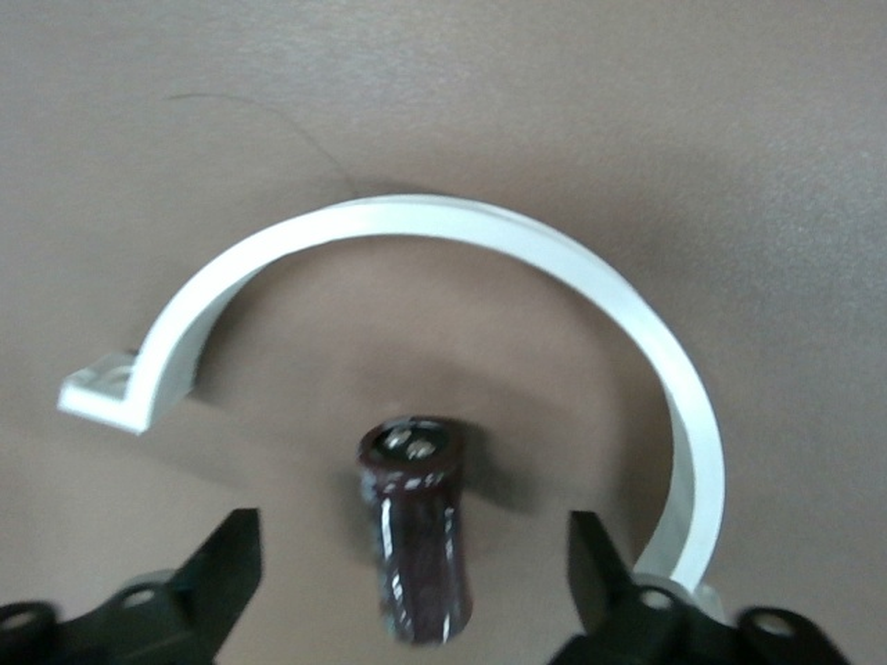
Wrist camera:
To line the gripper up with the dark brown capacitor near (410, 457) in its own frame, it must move 32 mm up.
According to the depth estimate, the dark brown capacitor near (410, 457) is 144 mm from the camera.
